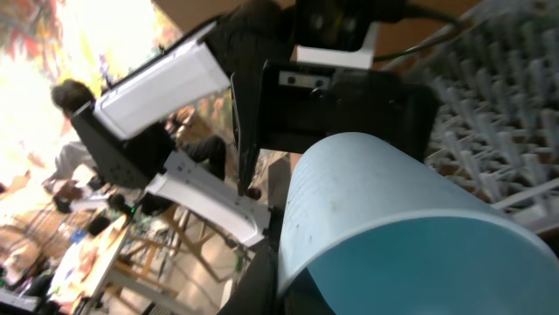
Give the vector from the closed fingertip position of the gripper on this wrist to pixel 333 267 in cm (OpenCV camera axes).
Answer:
(2.4, 1.2, 2.6)

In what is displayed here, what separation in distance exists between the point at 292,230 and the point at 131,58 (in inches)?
108.17

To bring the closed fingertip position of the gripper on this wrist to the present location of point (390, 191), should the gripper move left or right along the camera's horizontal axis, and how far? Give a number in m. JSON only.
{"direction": "right", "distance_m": 0.029}

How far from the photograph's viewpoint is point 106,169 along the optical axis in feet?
1.241

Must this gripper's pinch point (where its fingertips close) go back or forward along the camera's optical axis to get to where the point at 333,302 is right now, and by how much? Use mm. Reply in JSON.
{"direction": "forward", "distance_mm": 20}

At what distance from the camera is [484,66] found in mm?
578

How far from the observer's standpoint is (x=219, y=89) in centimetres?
29.3

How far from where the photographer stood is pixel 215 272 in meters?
2.158

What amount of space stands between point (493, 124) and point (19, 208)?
242.3 cm

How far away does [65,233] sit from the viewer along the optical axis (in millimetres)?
1702

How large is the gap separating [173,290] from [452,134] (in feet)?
8.041

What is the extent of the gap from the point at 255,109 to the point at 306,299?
0.130 m

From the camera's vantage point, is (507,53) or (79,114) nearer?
(79,114)

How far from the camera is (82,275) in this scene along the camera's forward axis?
134.6 cm

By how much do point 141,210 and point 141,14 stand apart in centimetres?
156.1

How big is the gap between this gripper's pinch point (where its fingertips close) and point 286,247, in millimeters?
17

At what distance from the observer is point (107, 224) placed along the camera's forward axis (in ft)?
5.600

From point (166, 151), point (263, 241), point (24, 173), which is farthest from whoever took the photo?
point (24, 173)

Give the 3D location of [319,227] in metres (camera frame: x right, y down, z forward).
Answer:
(0.010, 0.018, 0.070)

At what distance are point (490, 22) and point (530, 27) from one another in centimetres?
11.7

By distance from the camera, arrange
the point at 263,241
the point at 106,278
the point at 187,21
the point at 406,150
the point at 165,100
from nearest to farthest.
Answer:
the point at 406,150 → the point at 165,100 → the point at 263,241 → the point at 187,21 → the point at 106,278

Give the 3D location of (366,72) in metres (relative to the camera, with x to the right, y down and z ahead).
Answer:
(0.062, -0.059, 0.196)

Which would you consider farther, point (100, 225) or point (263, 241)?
point (100, 225)

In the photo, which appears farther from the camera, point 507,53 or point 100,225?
point 100,225

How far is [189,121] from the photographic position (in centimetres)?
252.4

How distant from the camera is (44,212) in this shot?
1.703 meters

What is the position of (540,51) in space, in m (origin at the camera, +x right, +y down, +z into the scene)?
(0.484, -0.194, 0.518)
